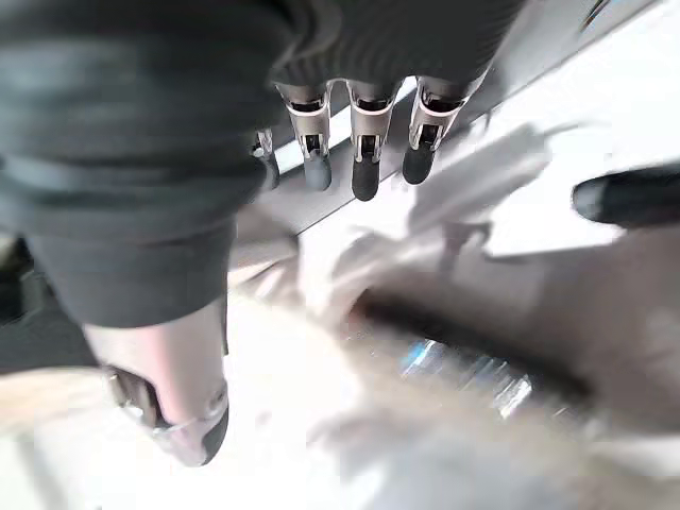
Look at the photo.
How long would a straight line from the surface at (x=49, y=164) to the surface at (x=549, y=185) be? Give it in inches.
20.8 inches.

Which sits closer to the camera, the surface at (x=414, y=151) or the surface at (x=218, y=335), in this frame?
The surface at (x=218, y=335).

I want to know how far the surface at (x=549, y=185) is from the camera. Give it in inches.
17.5 inches.

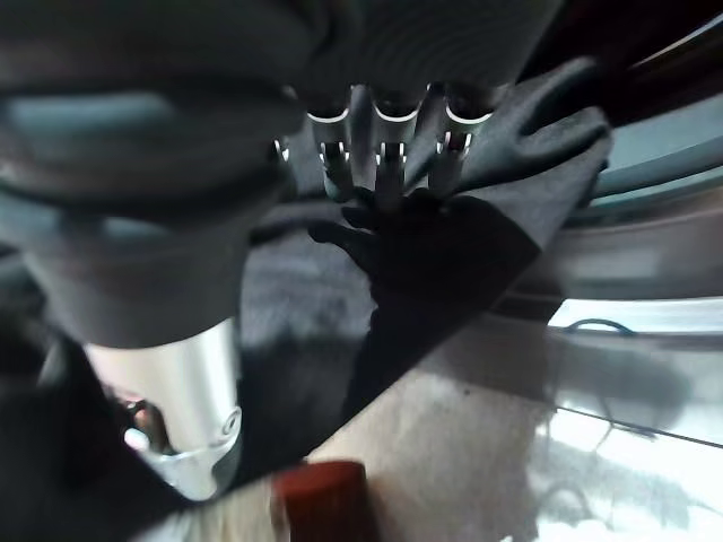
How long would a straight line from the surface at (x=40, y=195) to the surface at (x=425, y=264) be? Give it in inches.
5.2 inches.

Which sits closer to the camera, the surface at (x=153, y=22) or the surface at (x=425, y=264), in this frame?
The surface at (x=153, y=22).

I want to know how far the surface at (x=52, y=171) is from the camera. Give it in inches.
2.0 inches.

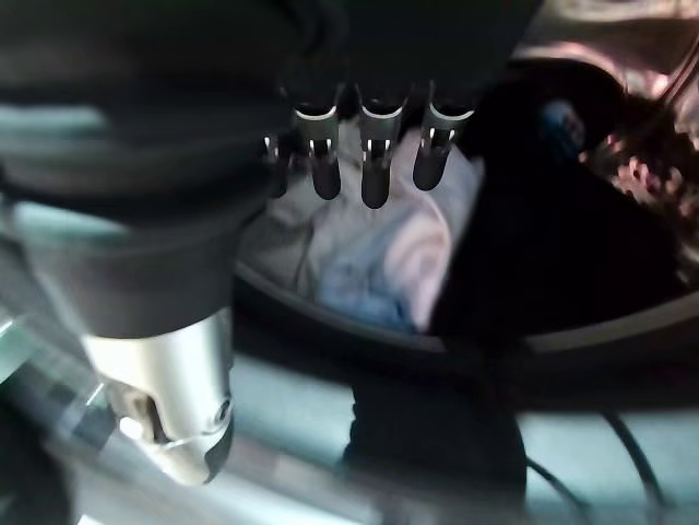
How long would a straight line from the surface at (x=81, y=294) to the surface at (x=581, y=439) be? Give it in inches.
8.7 inches.

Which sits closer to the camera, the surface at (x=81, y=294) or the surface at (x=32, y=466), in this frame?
The surface at (x=81, y=294).

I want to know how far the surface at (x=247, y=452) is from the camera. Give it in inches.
7.4 inches.

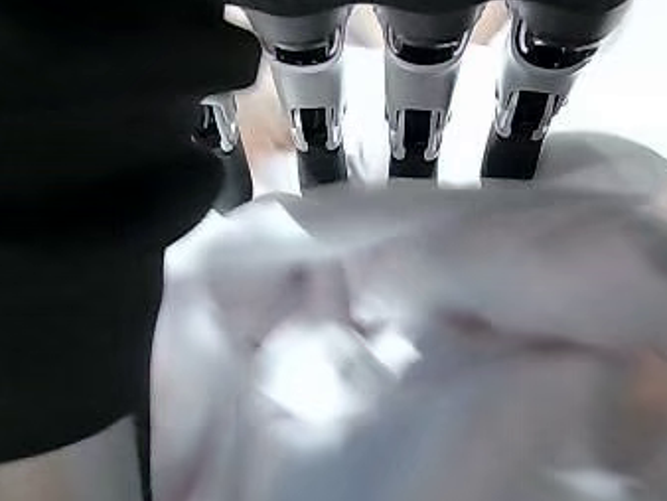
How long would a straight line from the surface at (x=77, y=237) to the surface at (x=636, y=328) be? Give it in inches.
5.5 inches.

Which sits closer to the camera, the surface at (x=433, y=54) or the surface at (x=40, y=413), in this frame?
The surface at (x=40, y=413).

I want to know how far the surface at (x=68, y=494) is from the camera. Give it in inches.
3.1 inches.

